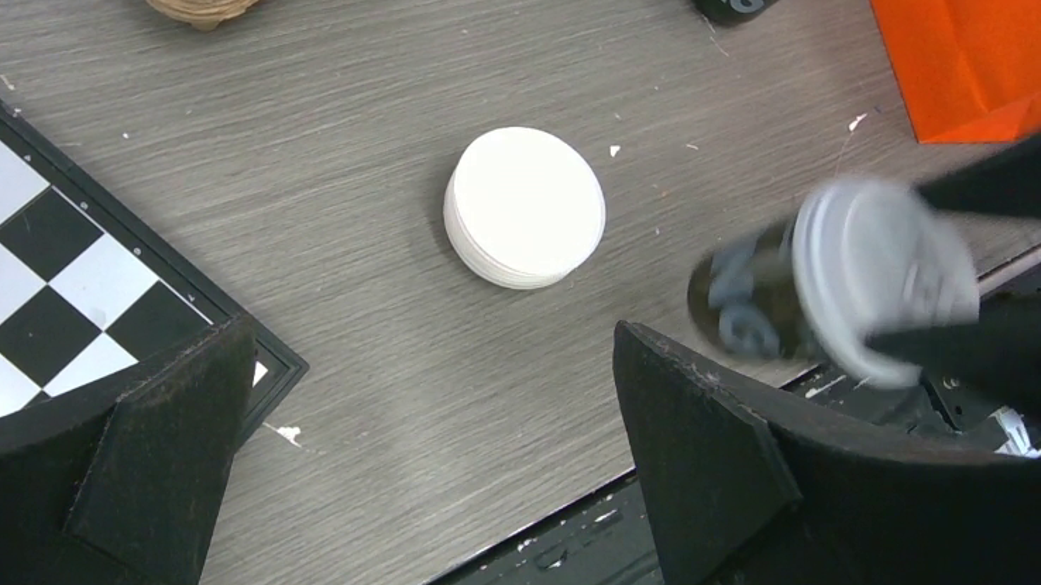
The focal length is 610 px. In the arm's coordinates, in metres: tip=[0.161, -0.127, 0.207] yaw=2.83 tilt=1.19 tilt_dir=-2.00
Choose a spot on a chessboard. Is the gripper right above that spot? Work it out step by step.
Chessboard: at (21, 291)
Spot straight below the gripper: (342, 398)
Error right in the image: about -0.158 m
Error up in the image: about 0.046 m
Image right, in the arm's axes = (cos(yaw), sin(yaw)) = (cos(2.83), sin(2.83)) = (-0.952, 0.307)
Image up, in the arm's axes = (-sin(yaw), cos(yaw)) = (-0.307, -0.952)
Move = error right * image right + error up * image up = -0.158 * (-0.952, 0.307) + 0.046 * (-0.307, -0.952) = (0.136, -0.092) m
Target = tip + move = (0.161, -0.127) + (0.136, -0.092) = (0.297, -0.219) m
Length of the move = sqrt(0.136^2 + (-0.092)^2) = 0.164 m
Lined up (within 0.02 m)? 0.164 >= 0.02, so no
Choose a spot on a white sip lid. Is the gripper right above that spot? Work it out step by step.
White sip lid: at (880, 255)
Spot straight below the gripper: (342, 398)
Error right in the image: about 0.204 m
Error up in the image: about 0.049 m
Image right, in the arm's axes = (cos(yaw), sin(yaw)) = (cos(2.83), sin(2.83)) = (-0.952, 0.307)
Image up, in the arm's axes = (-sin(yaw), cos(yaw)) = (-0.307, -0.952)
Move = error right * image right + error up * image up = 0.204 * (-0.952, 0.307) + 0.049 * (-0.307, -0.952) = (-0.209, 0.016) m
Target = tip + move = (0.161, -0.127) + (-0.209, 0.016) = (-0.048, -0.111) m
Length of the move = sqrt((-0.209)^2 + 0.016^2) = 0.210 m
Lined up (within 0.02 m)? 0.210 >= 0.02, so no
